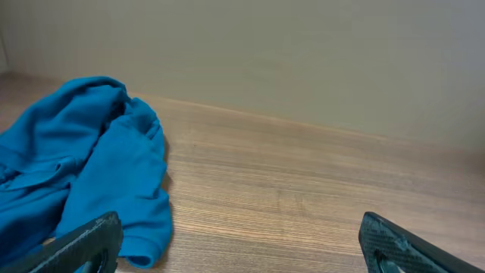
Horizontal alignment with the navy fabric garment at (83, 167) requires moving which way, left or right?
left
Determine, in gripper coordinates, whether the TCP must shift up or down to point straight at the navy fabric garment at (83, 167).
down
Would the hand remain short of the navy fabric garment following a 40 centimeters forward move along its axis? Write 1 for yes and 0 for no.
0
